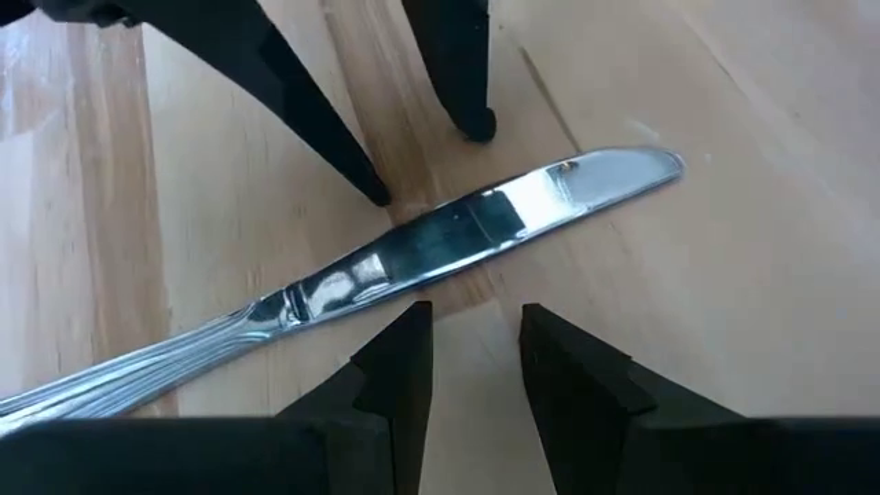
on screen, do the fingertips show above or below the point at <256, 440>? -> Above.
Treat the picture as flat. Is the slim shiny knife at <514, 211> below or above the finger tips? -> Above.
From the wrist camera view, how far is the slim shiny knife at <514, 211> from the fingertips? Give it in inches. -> About 1.2 inches.
